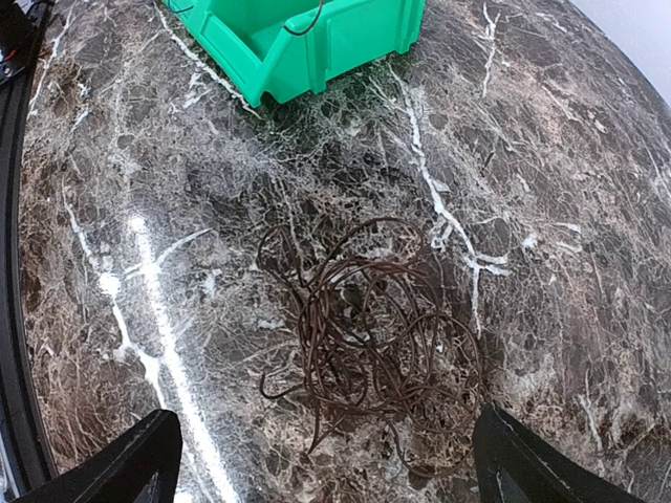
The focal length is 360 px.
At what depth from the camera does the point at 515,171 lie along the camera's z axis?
0.241 m

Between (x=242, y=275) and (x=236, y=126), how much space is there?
12.0 cm

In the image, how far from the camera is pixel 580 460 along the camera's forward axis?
0.171 meters

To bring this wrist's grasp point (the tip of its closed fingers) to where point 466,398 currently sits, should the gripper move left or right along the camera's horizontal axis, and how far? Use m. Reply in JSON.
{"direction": "right", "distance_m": 0.084}

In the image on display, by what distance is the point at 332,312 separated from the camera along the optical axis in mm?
213

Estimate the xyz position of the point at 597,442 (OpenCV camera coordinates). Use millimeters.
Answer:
(186, 131, 174)

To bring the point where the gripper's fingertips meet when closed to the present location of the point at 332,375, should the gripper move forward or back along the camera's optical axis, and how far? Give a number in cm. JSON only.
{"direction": "forward", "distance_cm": 10.7}

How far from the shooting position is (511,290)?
0.697 feet

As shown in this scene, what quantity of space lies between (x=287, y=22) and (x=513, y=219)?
0.200 metres

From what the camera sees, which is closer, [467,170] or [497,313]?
[497,313]

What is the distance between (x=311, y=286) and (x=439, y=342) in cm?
8.5

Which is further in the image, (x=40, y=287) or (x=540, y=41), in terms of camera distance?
(x=540, y=41)

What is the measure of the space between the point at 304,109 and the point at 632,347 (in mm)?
312

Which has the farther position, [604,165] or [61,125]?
[61,125]

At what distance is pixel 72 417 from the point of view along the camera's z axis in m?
0.191

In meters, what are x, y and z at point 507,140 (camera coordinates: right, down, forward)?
(0.144, -0.088, 0.250)

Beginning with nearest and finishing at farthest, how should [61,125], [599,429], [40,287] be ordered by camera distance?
1. [599,429]
2. [40,287]
3. [61,125]

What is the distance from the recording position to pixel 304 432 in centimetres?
19.0

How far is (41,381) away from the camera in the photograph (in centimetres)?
19.9

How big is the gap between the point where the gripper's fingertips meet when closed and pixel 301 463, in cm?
11.5

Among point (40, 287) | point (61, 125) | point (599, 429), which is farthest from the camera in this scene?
point (61, 125)

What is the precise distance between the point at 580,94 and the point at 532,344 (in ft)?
0.835

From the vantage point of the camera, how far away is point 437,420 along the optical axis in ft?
0.619

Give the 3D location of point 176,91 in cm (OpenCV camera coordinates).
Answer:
(-13.2, -14.2, 27.9)

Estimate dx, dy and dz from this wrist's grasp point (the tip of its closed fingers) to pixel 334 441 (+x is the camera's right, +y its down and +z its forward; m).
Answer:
(0.005, 0.057, 0.094)

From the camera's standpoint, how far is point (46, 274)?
0.744 feet

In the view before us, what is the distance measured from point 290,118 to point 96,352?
8.74 inches
